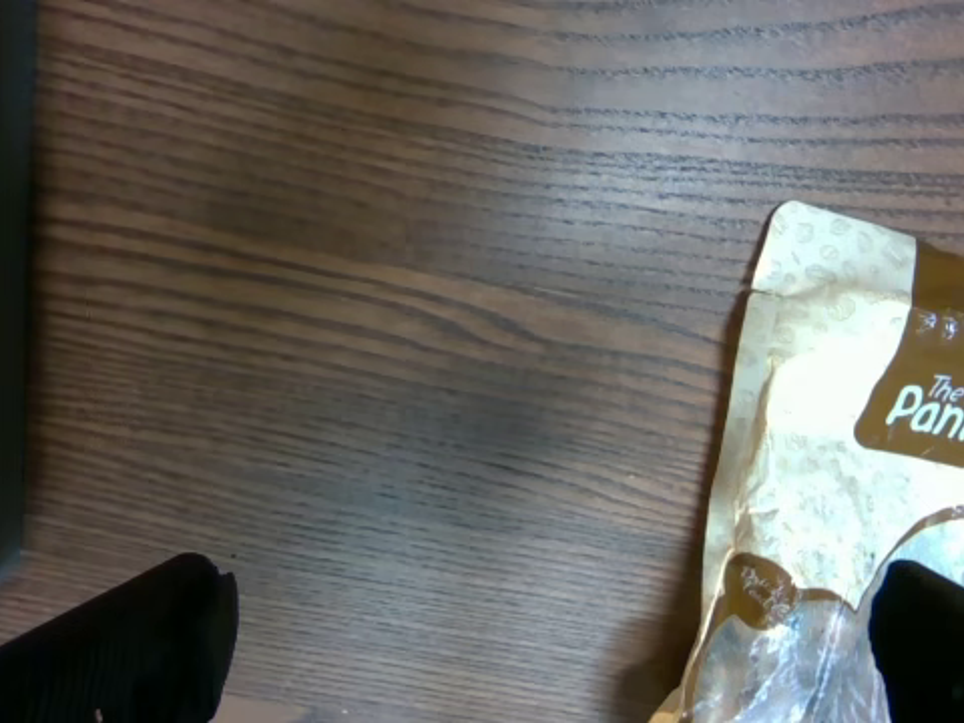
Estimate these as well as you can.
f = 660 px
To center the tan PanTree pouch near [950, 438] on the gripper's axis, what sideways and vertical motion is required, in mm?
Right 127 millimeters; down 35 millimeters.
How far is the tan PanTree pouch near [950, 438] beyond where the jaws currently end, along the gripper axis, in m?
Roughly 0.096 meters.
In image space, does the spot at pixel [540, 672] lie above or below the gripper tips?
Below.
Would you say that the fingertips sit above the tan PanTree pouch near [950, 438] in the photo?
No.
